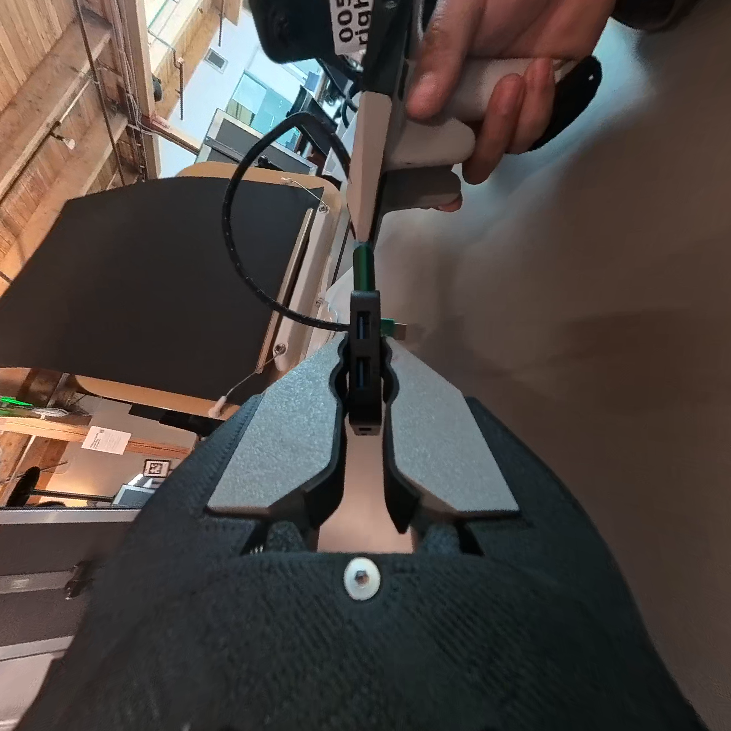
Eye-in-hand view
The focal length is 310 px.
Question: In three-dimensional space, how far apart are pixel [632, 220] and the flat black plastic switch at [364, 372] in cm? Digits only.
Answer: 14.8

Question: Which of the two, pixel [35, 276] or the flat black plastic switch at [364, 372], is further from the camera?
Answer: pixel [35, 276]

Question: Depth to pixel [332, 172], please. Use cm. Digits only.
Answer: 39.6

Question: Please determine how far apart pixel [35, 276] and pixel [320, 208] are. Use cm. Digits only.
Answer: 41.4

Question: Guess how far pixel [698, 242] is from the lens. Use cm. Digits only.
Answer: 12.2

